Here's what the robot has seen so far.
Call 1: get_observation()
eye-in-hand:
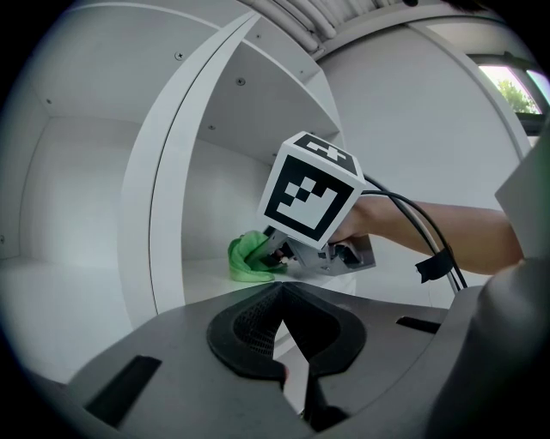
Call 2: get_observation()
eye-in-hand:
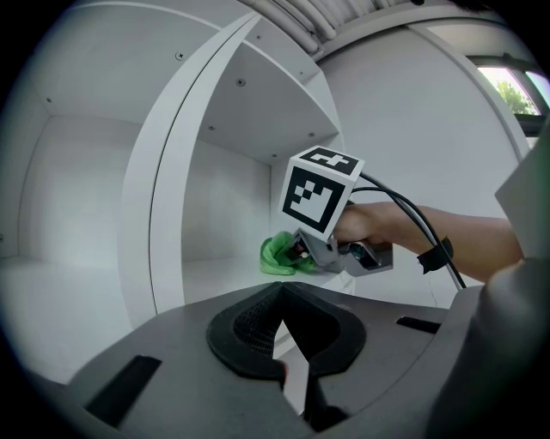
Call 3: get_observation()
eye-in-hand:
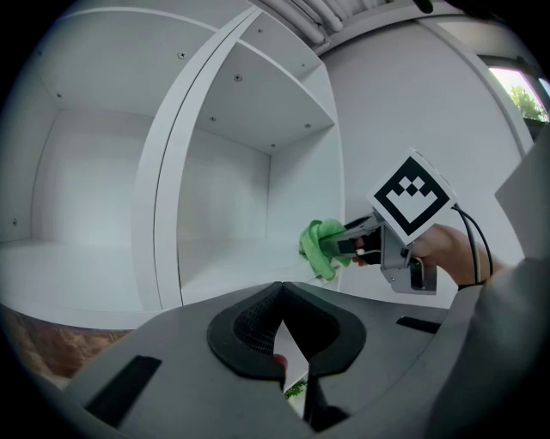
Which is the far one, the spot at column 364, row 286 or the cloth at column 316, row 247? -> Between the spot at column 364, row 286 and the cloth at column 316, row 247, the one lying at greater depth is the spot at column 364, row 286.
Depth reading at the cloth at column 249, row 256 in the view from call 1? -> The depth at the cloth at column 249, row 256 in the view from call 1 is 18.5 cm.
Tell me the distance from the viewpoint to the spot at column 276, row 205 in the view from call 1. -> The estimated depth of the spot at column 276, row 205 in the view from call 1 from the camera is 9.9 cm.
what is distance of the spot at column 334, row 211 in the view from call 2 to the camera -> In camera coordinates, the spot at column 334, row 211 in the view from call 2 has a depth of 10.9 cm.
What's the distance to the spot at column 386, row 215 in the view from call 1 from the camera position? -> Along the camera's viewing axis, the spot at column 386, row 215 in the view from call 1 is 12.2 cm out.
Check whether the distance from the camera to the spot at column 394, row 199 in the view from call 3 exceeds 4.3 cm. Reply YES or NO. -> YES.
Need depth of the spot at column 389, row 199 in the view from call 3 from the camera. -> The spot at column 389, row 199 in the view from call 3 appears at a camera distance of 9.8 cm.
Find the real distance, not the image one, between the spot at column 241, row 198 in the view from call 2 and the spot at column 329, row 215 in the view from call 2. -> Straight-line distance, the spot at column 241, row 198 in the view from call 2 to the spot at column 329, row 215 in the view from call 2: 27.5 cm.
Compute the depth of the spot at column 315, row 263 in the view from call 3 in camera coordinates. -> Seen from the camera, the spot at column 315, row 263 in the view from call 3 lies at a depth of 18.9 cm.
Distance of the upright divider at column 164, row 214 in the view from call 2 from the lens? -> Along the camera's viewing axis, the upright divider at column 164, row 214 in the view from call 2 is 4.8 cm out.
